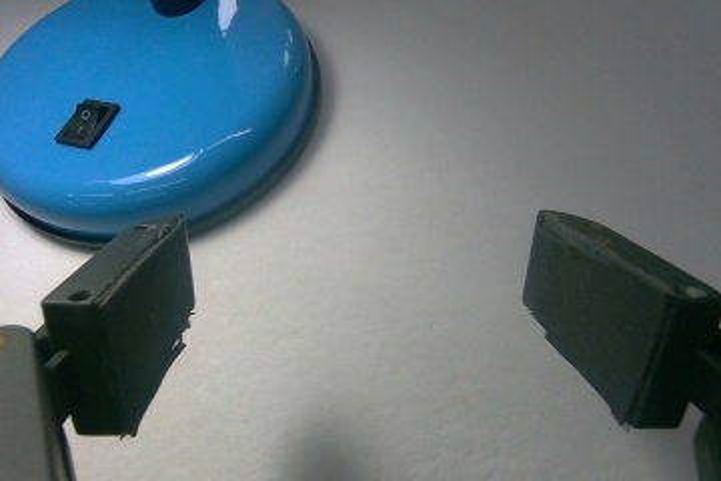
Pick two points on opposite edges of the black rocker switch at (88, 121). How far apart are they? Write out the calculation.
True span: about 1.9 cm
Edge pixels: (72, 145), (102, 102)
Apparent span = sqrt((102 - 72)^2 + (145 - 102)^2) = 52 px
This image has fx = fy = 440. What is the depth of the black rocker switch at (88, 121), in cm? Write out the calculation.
Depth = focal length * true span / apparent span = 440 * 1.9 / 52 = 16.1 cm
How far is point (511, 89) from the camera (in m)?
0.181
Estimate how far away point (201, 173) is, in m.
0.148
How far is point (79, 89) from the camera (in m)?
0.167
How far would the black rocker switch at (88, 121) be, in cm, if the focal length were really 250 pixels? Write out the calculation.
Depth = focal length * true span / apparent span = 250 * 1.9 / 52 = 9.1 cm
